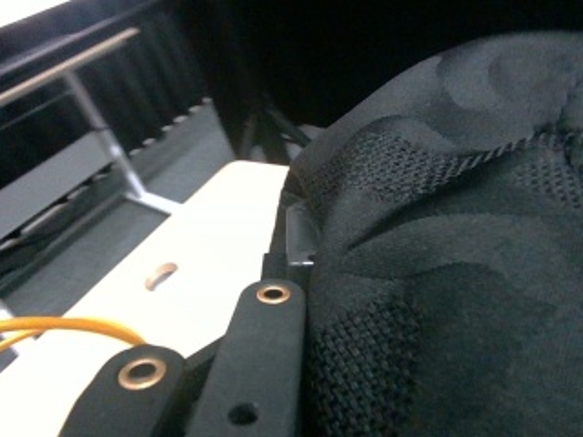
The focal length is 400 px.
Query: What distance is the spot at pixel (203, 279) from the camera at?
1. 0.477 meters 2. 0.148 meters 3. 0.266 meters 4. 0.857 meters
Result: 1. 0.477 meters
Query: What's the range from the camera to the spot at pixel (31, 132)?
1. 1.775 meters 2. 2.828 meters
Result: 1. 1.775 meters
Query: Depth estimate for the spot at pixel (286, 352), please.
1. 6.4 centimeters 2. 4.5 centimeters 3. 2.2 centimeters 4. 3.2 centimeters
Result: 1. 6.4 centimeters
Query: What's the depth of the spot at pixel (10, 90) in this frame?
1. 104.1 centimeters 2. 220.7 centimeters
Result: 1. 104.1 centimeters
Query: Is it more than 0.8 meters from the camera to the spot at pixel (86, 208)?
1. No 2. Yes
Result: 2. Yes
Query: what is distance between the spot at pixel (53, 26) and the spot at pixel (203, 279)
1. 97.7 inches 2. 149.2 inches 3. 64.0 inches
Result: 3. 64.0 inches
